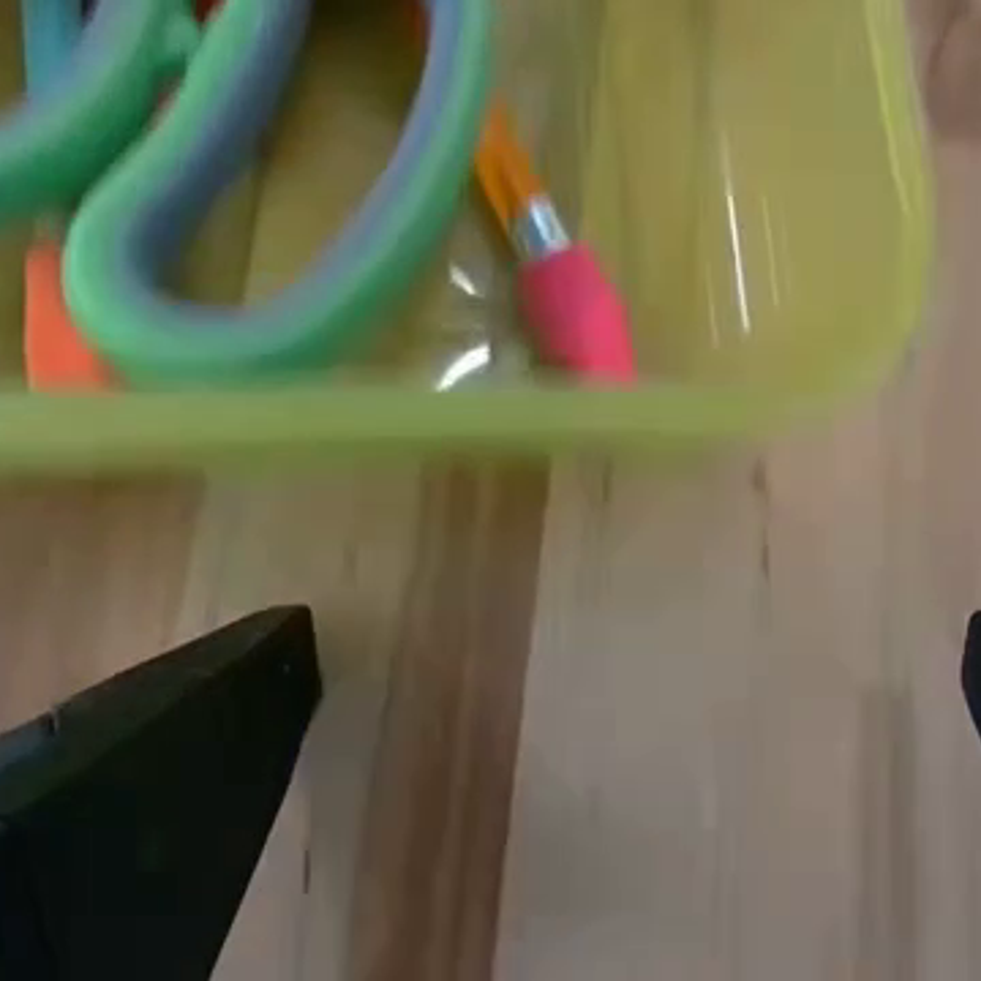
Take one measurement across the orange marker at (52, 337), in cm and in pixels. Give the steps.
Physical span ≈ 1.6 cm
Opposite edges: (24, 265), (72, 387)
Span in the image = √((72 − 24)² + (387 − 265)²) = 131 px
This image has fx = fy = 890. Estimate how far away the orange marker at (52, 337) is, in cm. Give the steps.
Distance = focal length × physical span / span in the image = 890 × 1.6 / 131 = 10.9 cm
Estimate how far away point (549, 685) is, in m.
0.118
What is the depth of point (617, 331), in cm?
12.0
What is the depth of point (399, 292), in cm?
10.4
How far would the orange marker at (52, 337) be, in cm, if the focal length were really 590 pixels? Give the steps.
Distance = focal length × physical span / span in the image = 590 × 1.6 / 131 = 7.2 cm
